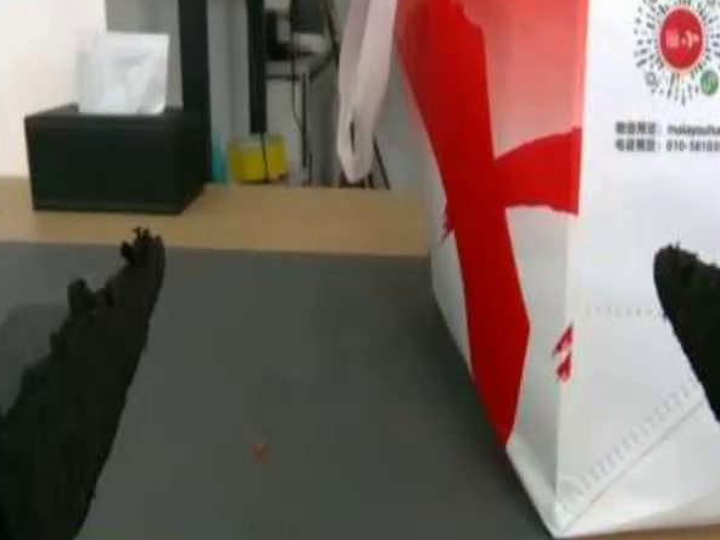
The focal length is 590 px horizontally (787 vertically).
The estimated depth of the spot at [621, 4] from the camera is 0.276m.
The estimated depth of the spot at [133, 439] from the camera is 0.393m.
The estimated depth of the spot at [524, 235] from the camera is 0.309m.
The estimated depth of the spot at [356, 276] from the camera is 0.625m.
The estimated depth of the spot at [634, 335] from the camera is 0.301m.
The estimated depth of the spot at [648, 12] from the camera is 0.277m.
